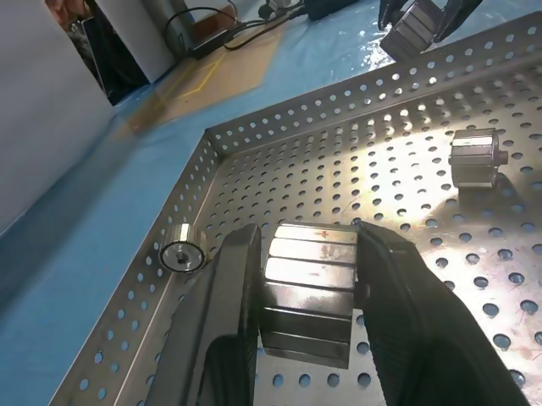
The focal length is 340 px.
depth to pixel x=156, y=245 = 26.6 centimeters.
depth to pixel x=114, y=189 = 47.1 centimeters.
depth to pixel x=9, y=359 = 28.5 centimeters.
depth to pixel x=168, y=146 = 50.8 centimeters.
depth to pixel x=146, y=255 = 25.5 centimeters.
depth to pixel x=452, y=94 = 28.3 centimeters.
